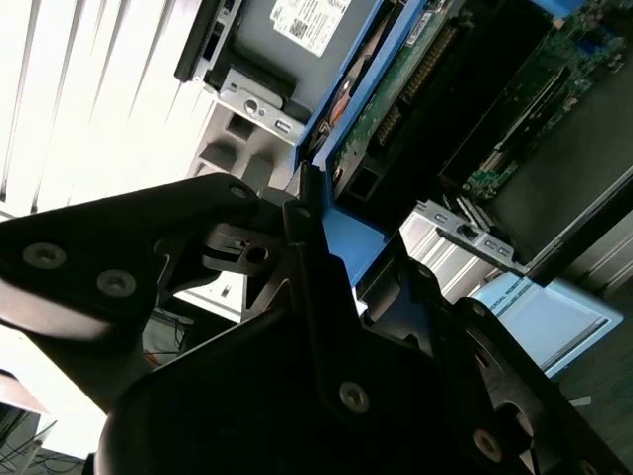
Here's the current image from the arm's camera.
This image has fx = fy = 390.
How much further from the camera does the disk @ 356,247 appear to be than pixel 16,305? Report lengths in mm. -> About 71 mm further away.
Who is nearer to the camera, pixel 88,206 or pixel 171,143? -> Should be pixel 88,206.
Pixel 501,287 closer than 1000 mm to the lens? (yes/no) -> Yes
Find the distance between pixel 239,140 and the camera. Report lengths in mm. -> 422 mm or so.
What's the camera's distance to pixel 616,217? Report lengths in mm. -> It's 321 mm away.
Pixel 575,234 — depth? Report lengths in mm. -> Approximately 333 mm.
